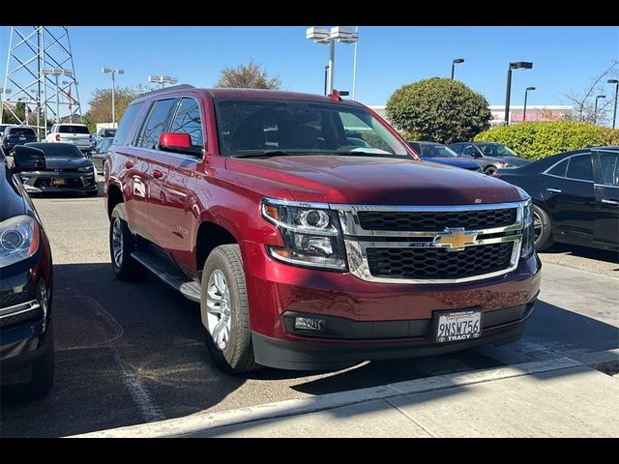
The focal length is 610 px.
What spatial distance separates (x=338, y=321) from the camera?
345 centimetres

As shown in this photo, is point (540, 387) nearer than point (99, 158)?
Yes

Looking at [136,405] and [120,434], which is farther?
[136,405]

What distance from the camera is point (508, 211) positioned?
4035 millimetres

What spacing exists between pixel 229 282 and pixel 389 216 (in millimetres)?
1101

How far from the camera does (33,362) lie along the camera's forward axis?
3330 millimetres

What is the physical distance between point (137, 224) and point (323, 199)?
3.18 meters

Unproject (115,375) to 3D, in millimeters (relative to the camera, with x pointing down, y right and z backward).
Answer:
(979, -1322, -4176)

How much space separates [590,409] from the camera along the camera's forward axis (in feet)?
12.1

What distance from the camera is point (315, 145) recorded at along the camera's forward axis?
5.05 metres

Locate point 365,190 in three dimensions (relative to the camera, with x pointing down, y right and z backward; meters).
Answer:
(-0.24, 0.33, -3.59)

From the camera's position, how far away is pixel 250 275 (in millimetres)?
3668

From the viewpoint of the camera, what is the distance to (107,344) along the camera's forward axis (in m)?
4.79

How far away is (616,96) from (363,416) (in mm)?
34809

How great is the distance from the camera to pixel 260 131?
4.90 m

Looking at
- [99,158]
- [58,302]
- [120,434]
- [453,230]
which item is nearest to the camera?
[120,434]

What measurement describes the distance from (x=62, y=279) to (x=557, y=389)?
5.31 m

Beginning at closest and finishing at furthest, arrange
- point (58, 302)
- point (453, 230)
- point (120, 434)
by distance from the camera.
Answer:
point (120, 434) < point (453, 230) < point (58, 302)

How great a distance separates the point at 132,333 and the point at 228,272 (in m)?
1.64

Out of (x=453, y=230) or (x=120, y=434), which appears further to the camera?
(x=453, y=230)

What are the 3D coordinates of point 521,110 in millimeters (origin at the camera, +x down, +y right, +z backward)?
(-13038, 22804, -65812)

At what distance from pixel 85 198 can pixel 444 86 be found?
22.7 m

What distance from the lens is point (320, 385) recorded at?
13.6ft
